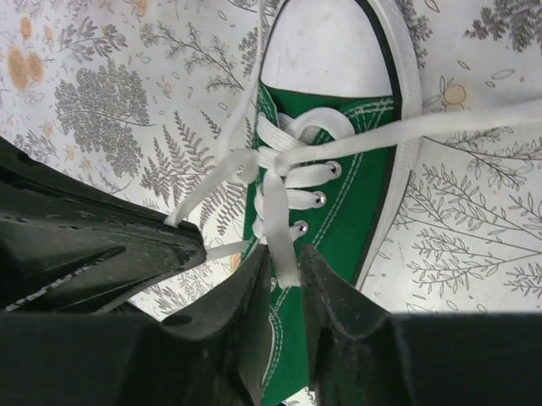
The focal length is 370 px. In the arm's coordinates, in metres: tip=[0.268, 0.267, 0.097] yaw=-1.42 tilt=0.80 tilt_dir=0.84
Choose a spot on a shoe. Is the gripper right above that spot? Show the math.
Shoe: at (326, 165)
Going straight down, the gripper lands at: (342, 216)
Error right in the picture ≈ -0.005 m
Error up in the picture ≈ 0.028 m
Picture right, in the arm's axes = (cos(yaw), sin(yaw)) = (cos(-1.42), sin(-1.42)) = (0.150, -0.989)
Picture up, in the arm's axes = (-sin(yaw), cos(yaw)) = (0.989, 0.150)
Move = error right × picture right + error up × picture up = -0.005 × (0.150, -0.989) + 0.028 × (0.989, 0.150) = (0.027, 0.009) m
Goal = tip + move = (0.268, 0.267) + (0.027, 0.009) = (0.295, 0.276) m
Distance to move = √(0.027² + 0.009²) = 0.028 m
Lined up (within 0.02 m)? 0.028 ≥ 0.02, so no
